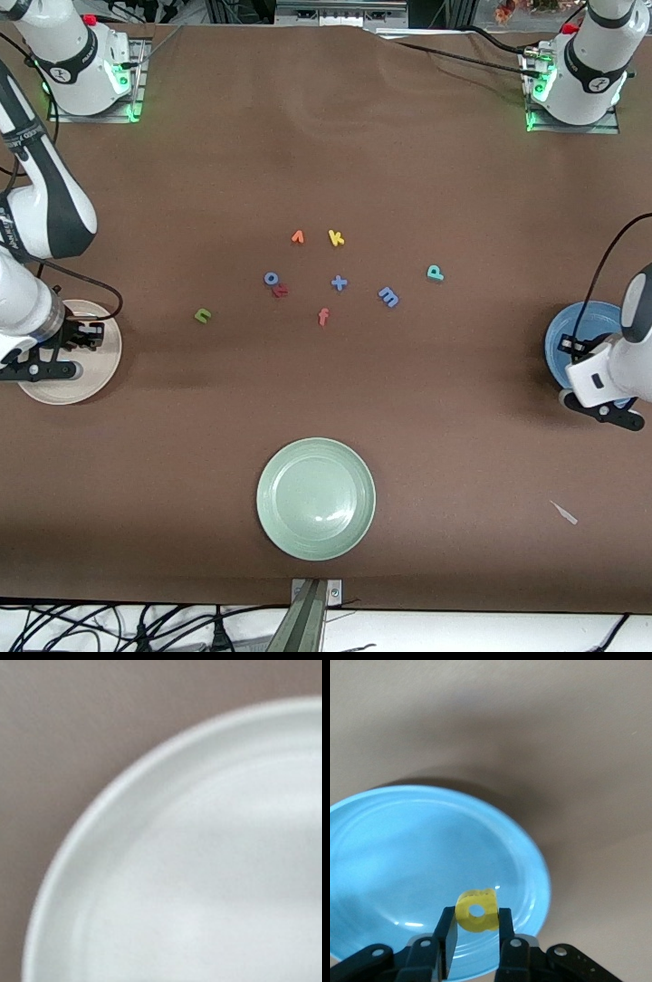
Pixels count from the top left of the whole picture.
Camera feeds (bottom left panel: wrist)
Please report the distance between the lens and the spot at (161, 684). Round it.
0.20 m
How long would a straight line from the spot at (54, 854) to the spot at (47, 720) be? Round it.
0.05 m
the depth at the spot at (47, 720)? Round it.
0.20 m
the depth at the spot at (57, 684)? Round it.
0.20 m
